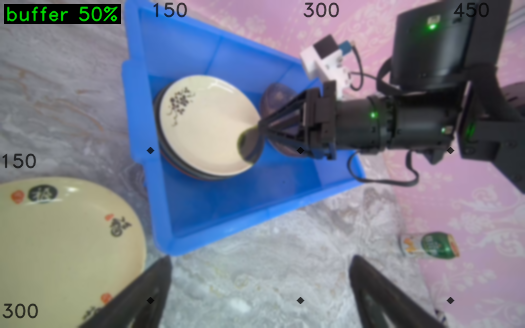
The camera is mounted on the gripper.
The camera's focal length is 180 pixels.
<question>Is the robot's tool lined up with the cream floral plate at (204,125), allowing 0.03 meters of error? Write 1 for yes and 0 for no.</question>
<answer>0</answer>
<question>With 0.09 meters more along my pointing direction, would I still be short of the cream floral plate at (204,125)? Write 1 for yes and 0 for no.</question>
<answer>1</answer>
